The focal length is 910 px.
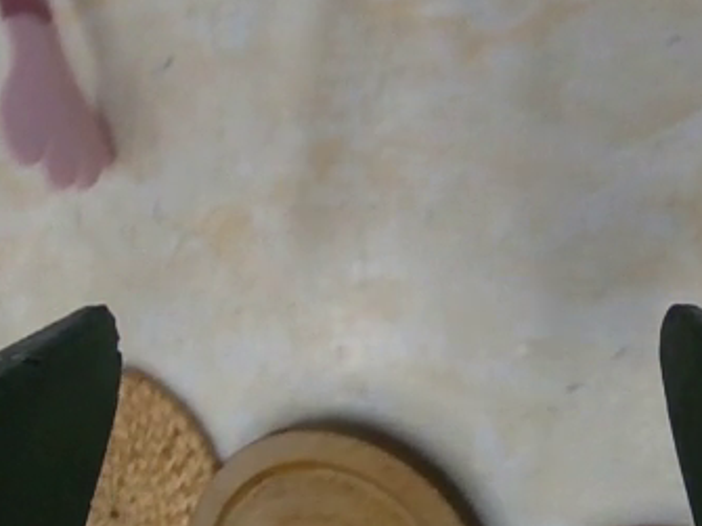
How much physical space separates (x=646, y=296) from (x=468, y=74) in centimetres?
8.2

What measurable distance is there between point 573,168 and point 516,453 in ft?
0.283

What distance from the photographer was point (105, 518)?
35.3cm

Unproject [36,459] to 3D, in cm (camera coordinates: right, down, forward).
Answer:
(-3.9, 2.4, 11.8)

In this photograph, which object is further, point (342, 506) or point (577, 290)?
point (342, 506)

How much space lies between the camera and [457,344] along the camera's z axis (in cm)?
27.7

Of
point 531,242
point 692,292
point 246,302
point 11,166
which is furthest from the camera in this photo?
point 11,166

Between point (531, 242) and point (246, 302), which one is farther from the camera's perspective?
point (246, 302)

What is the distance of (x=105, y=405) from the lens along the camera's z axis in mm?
145

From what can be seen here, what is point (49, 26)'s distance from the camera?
33.2 cm

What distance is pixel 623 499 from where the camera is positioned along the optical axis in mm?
256

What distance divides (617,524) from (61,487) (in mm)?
180

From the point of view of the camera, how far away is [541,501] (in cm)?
26.9

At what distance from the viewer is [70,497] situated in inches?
5.14

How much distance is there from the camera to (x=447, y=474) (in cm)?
28.3

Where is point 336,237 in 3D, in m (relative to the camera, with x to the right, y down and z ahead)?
(-0.004, -0.008, 0.294)

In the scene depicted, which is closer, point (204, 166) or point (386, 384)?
point (386, 384)

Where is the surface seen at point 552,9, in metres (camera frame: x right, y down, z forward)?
(0.057, -0.072, 0.249)

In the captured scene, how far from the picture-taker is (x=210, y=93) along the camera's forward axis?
0.313 metres

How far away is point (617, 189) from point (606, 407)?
6.2 cm

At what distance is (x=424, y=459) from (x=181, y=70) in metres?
0.156

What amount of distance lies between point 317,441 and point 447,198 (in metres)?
0.087

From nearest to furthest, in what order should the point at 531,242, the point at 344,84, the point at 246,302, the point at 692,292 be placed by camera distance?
the point at 692,292, the point at 531,242, the point at 344,84, the point at 246,302
